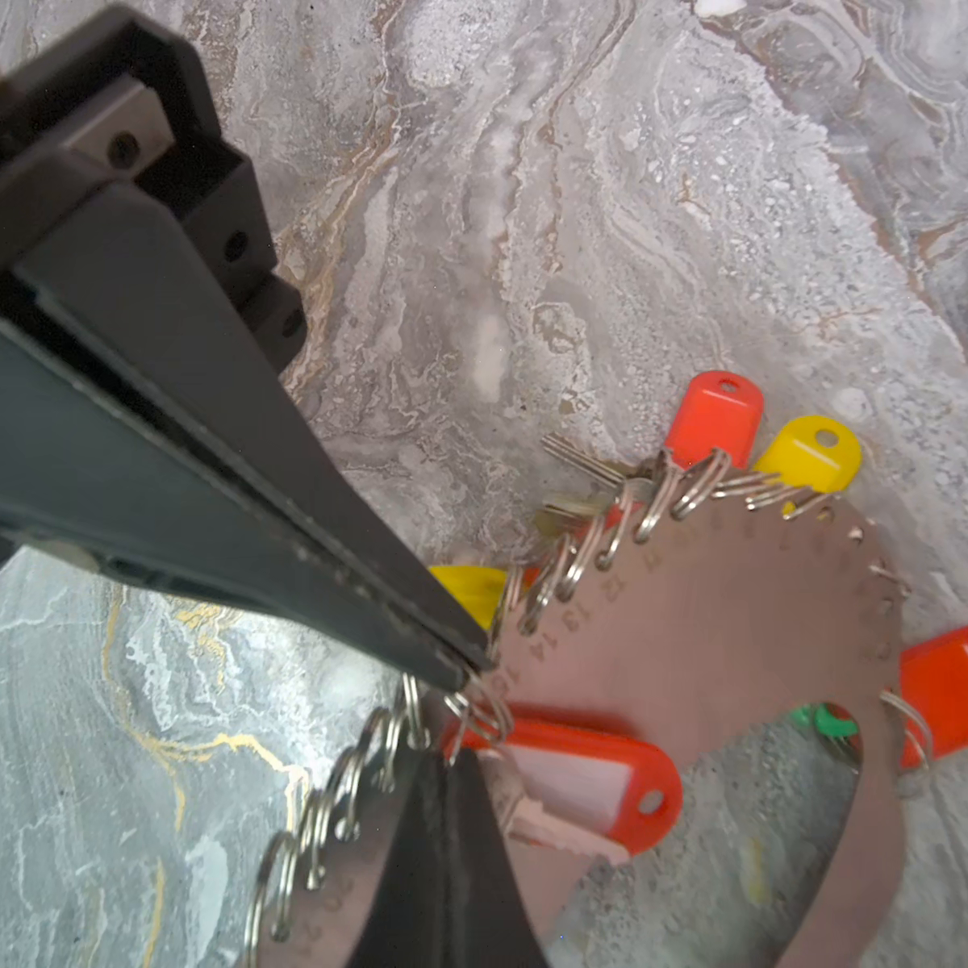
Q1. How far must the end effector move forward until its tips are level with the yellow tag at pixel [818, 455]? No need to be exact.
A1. about 8 centimeters

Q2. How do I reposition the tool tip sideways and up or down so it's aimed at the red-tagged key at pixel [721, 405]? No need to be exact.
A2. 8 centimeters right; 3 centimeters up

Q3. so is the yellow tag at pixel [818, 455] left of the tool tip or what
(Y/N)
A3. N

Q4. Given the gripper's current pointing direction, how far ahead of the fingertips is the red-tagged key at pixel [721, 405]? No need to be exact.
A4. about 9 centimeters

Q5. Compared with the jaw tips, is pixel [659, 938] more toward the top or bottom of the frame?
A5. bottom

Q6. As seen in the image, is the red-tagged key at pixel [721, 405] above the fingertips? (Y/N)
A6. Y

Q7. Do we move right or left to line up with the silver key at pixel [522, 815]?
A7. right

